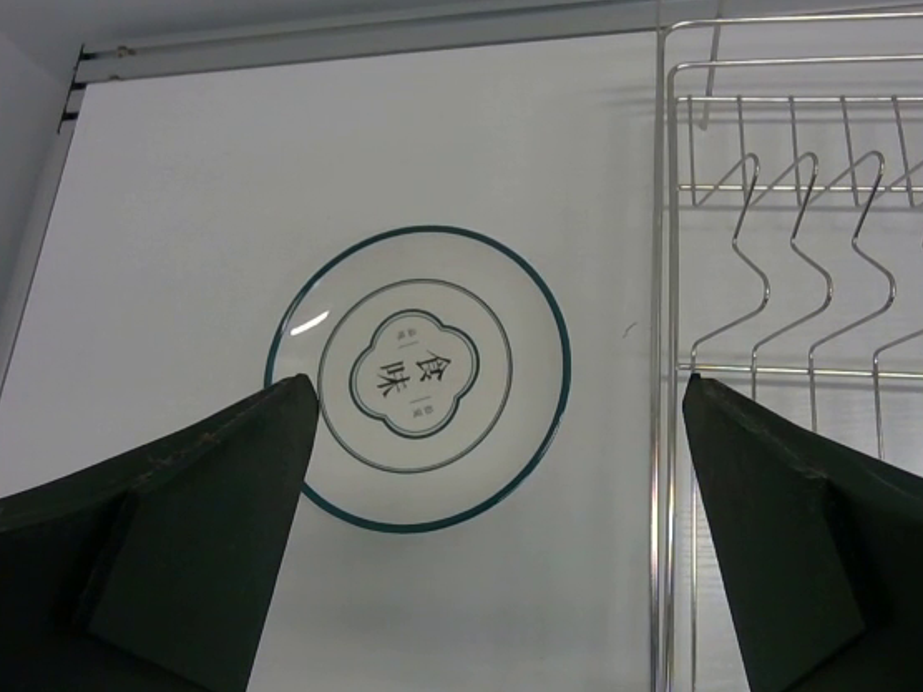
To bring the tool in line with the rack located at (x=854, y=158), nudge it right.
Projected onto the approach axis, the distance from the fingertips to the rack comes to twenty-five centimetres.
